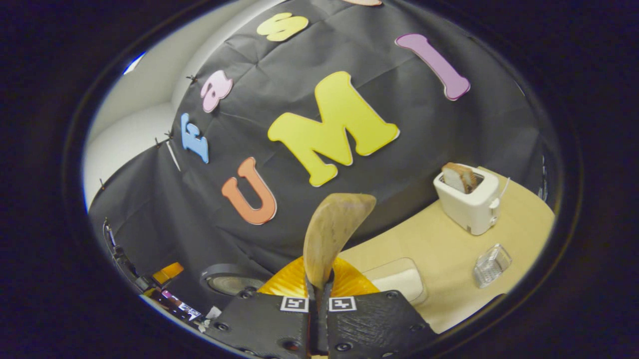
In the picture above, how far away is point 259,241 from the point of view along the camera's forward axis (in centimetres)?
86.4

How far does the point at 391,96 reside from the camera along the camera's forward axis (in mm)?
361

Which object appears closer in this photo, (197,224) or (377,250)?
(377,250)

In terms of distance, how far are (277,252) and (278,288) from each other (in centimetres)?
89.0

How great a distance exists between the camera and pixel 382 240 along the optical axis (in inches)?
24.62

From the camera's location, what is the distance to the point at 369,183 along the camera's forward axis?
53.1 cm

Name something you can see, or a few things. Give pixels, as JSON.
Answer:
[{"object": "wooden spoon", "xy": [332, 234]}]

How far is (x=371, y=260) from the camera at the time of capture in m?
0.57

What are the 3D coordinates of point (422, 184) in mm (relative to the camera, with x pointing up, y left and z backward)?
(38, -364, -480)

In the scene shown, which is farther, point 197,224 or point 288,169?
point 197,224

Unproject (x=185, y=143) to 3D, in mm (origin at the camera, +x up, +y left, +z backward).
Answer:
(359, 817, -737)

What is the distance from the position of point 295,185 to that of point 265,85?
0.46 m

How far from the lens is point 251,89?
0.47m

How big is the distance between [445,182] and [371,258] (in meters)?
0.42

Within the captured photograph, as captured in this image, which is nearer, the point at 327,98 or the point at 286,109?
the point at 327,98

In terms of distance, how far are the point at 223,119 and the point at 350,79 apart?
556mm

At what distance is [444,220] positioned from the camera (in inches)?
17.86

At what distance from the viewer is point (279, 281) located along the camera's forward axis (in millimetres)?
91
